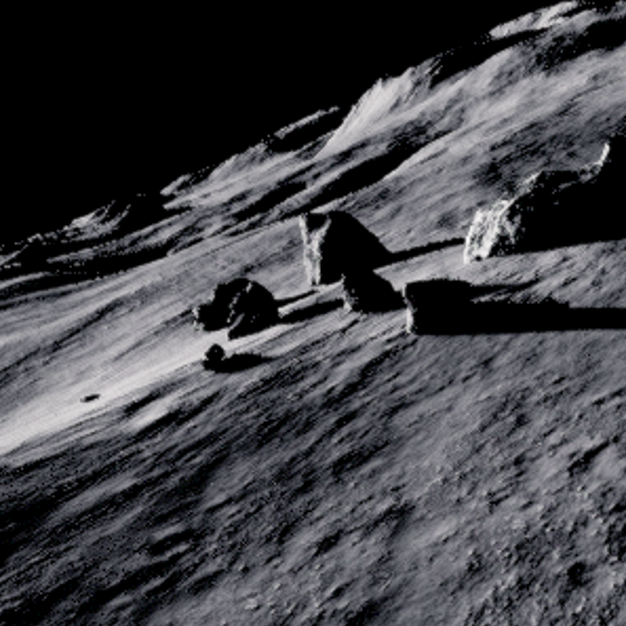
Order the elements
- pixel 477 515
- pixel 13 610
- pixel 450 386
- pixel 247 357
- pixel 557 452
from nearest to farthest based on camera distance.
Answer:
pixel 477 515 < pixel 557 452 < pixel 13 610 < pixel 450 386 < pixel 247 357

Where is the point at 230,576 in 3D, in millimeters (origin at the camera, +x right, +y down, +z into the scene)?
(-1292, 4224, 10685)

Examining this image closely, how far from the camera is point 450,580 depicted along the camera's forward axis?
8.45 meters

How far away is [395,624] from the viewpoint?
8.14 m

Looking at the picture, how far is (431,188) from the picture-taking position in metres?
69.3

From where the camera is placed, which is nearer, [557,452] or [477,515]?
[477,515]

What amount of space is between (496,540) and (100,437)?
13.3 m

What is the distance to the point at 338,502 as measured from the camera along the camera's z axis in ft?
37.4

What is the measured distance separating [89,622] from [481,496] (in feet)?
21.4

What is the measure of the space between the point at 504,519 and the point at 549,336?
20.2 feet

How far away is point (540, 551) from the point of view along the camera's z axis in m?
8.22

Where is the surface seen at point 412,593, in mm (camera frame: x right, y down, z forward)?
(1306, 3763, 8535)

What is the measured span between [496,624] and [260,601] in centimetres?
381

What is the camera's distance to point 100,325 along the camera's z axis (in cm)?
7269

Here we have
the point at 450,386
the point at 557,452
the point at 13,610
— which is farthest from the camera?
the point at 450,386

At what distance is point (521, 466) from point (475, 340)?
576cm

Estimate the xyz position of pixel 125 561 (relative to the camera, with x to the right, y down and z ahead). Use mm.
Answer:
(-3266, 4467, 12285)

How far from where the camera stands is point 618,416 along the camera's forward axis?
33.9ft

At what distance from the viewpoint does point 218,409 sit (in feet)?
58.5

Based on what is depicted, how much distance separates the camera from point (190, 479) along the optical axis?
1448 centimetres

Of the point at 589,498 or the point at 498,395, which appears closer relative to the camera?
the point at 589,498

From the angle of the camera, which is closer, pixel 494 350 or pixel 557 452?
pixel 557 452

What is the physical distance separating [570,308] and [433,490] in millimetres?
6852
